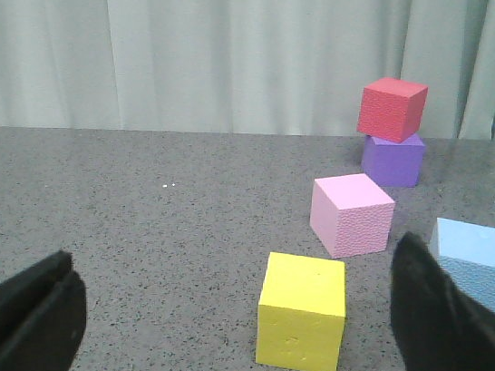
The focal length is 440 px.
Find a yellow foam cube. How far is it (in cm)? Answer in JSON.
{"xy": [301, 303], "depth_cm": 31.2}
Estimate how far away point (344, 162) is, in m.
0.646
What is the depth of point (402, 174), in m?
0.577
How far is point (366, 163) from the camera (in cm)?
60.2
